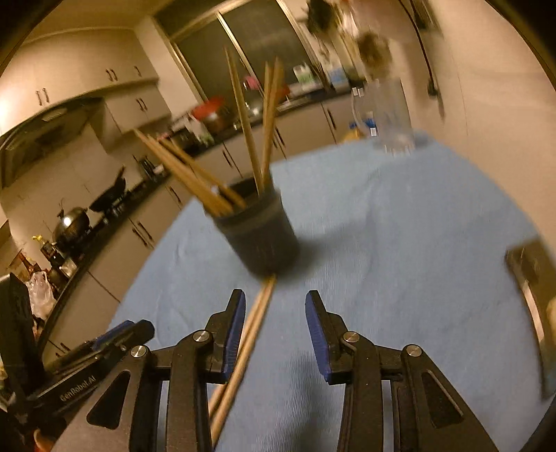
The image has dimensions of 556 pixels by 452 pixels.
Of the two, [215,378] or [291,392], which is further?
[291,392]

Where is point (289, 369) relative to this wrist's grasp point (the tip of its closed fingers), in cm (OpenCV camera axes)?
(1.2, 7.3, 2.7)

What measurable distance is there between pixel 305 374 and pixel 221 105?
193.0 centimetres

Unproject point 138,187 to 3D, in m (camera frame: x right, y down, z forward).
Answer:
(-1.193, -0.464, 1.574)

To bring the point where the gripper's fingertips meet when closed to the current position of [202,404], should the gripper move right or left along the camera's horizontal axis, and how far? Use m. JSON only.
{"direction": "left", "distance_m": 0.023}

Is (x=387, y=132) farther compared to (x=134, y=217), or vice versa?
(x=134, y=217)

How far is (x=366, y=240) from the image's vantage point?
0.229 meters

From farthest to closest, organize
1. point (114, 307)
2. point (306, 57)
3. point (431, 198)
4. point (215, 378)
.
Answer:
point (306, 57) > point (114, 307) > point (431, 198) > point (215, 378)

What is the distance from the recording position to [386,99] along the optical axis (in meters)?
0.289

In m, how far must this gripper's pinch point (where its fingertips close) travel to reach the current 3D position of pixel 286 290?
0.099

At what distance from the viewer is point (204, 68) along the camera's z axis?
4.841 ft

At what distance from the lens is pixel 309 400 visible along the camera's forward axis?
129 millimetres

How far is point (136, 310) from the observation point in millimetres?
313

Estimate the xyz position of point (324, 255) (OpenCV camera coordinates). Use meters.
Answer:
(0.057, 0.017, 0.241)

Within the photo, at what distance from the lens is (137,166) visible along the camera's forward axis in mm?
1588

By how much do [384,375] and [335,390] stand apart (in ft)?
0.290

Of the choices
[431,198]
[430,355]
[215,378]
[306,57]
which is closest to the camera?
[215,378]

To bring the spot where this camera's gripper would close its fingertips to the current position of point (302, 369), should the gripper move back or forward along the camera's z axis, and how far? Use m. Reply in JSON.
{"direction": "forward", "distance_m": 0.023}

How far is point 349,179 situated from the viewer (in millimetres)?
341

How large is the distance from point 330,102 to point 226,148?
790 mm

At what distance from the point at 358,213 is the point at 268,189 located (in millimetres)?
139

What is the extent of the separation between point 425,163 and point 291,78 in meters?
1.791

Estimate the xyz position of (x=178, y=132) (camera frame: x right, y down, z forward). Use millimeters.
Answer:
(-740, -827, 1388)

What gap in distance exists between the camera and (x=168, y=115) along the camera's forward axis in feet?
5.471

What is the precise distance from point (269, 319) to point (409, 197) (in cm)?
23.9

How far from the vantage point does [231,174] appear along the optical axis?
1.551 m

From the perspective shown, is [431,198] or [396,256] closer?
[396,256]
